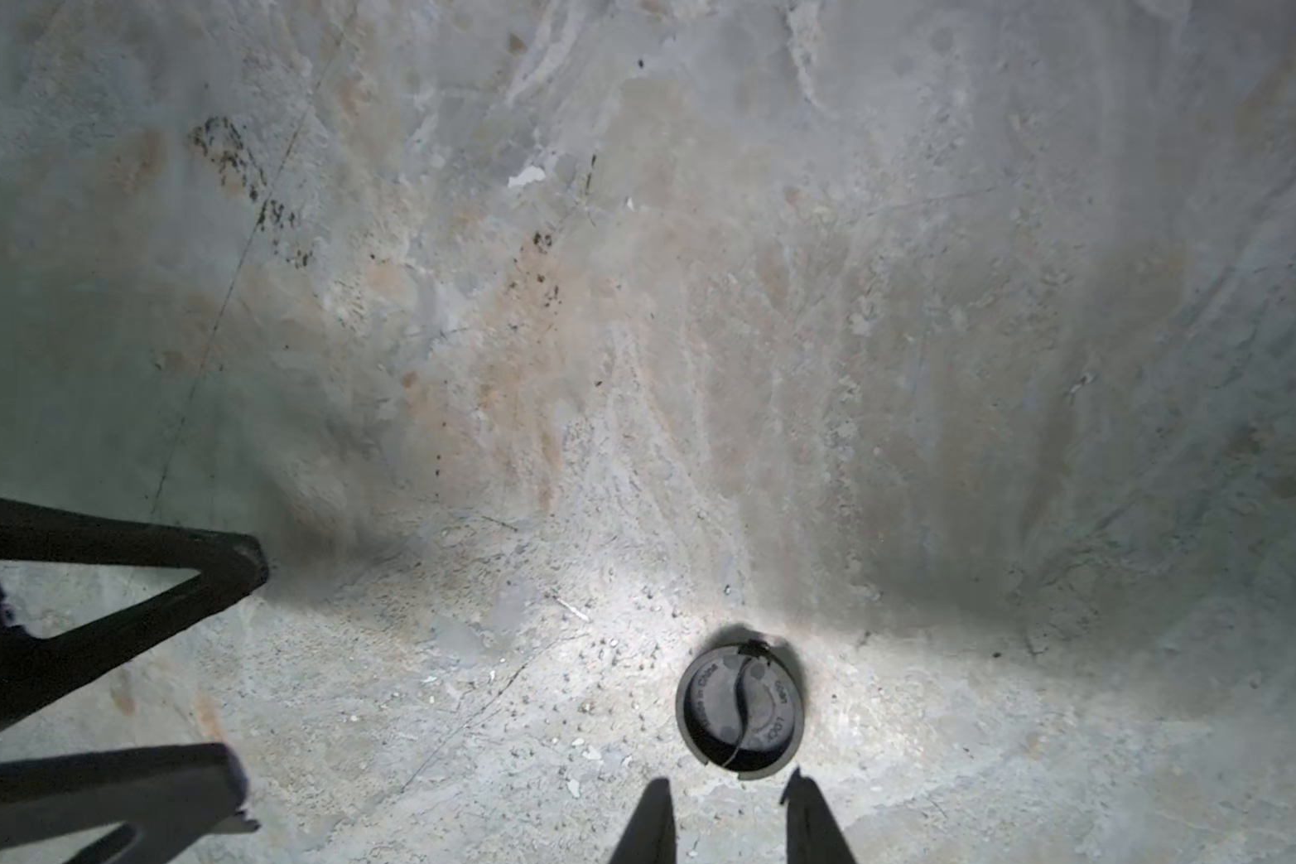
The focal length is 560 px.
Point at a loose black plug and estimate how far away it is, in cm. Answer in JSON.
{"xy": [741, 709], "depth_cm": 16.0}
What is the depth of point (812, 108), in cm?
14.3
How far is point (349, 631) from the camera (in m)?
0.186
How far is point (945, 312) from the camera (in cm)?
14.3
